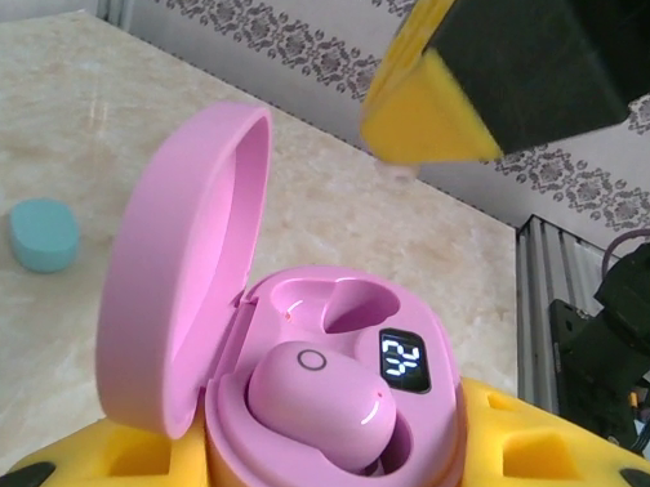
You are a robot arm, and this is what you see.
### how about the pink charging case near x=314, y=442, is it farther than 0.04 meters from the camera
Yes

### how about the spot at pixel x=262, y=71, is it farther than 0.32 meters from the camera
Yes

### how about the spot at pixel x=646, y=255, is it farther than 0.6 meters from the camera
No

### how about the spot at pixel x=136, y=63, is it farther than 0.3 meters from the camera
Yes

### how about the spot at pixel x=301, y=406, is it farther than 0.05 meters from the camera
Yes

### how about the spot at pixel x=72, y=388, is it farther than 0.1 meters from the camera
Yes

